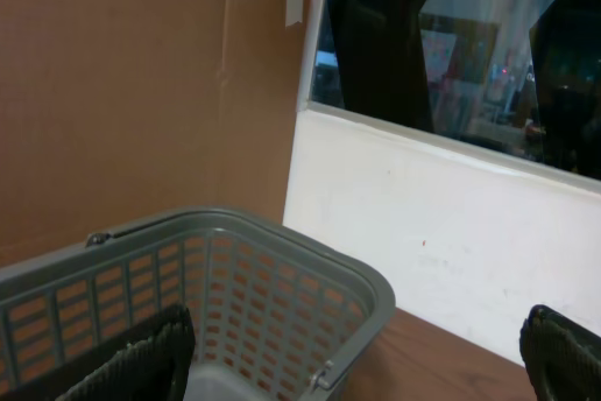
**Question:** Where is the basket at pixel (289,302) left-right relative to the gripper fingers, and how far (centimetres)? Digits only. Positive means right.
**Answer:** -8

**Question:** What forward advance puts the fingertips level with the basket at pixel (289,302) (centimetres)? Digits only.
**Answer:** 30

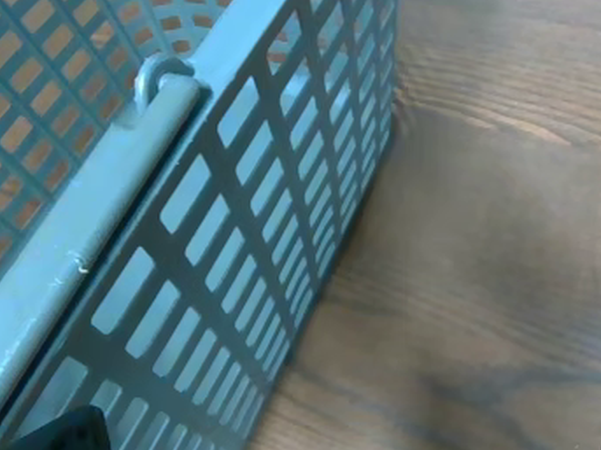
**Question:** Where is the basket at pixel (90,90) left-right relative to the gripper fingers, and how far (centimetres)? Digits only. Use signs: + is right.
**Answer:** -21

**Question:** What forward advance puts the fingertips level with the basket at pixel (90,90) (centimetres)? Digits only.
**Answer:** 38

